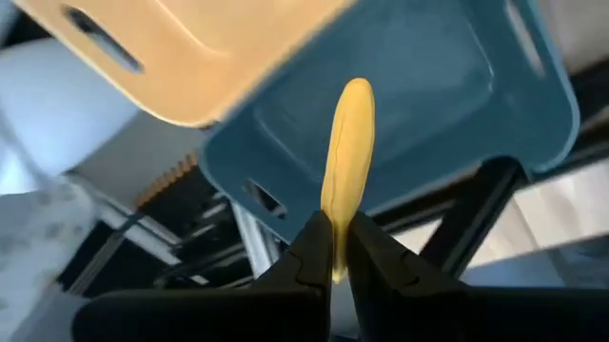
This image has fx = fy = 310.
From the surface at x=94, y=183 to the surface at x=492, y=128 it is 186.9 cm.
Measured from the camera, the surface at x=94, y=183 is 160.3 cm away.
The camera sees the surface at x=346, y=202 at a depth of 9.7 cm.
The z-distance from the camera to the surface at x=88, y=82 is 52.9 cm.
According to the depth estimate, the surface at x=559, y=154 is 16.9 cm from the camera.
